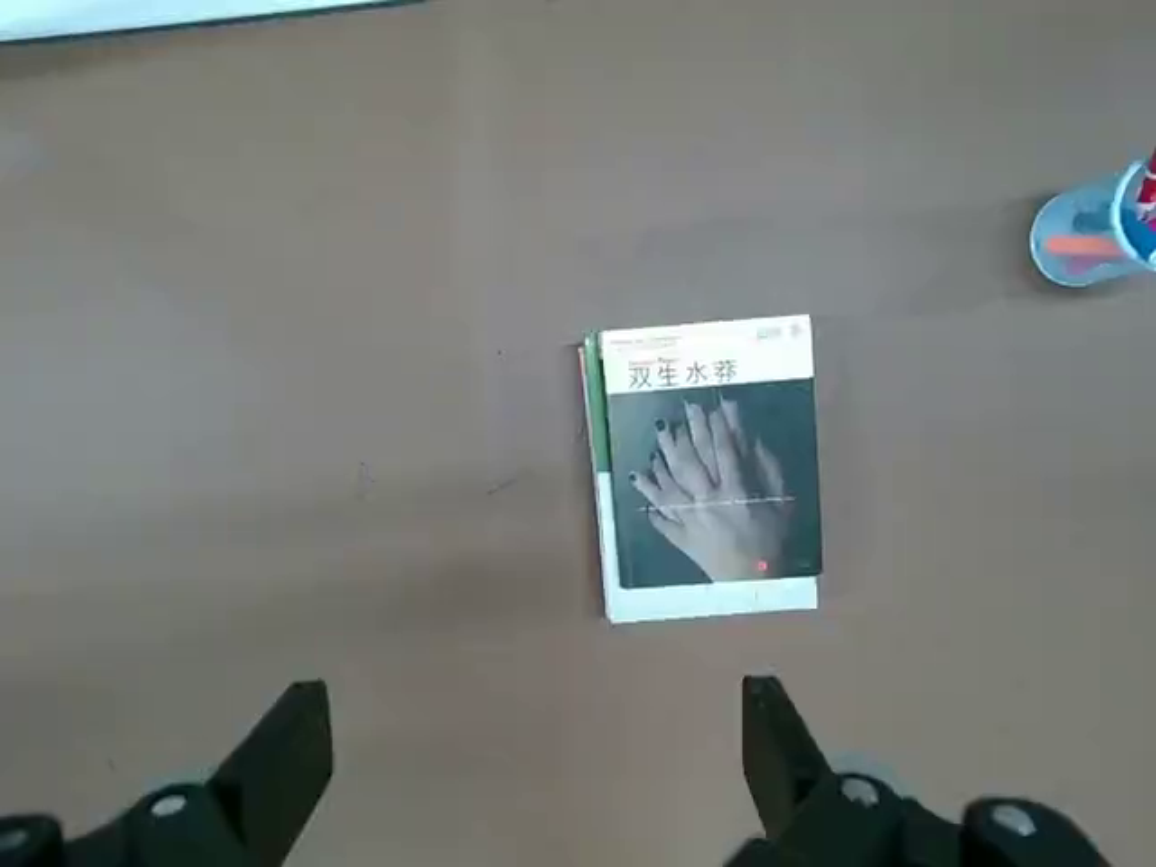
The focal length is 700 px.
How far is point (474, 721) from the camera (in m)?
0.631
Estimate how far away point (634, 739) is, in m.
0.631
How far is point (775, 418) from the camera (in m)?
0.555
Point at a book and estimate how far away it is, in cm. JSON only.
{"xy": [699, 410], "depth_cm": 55.7}
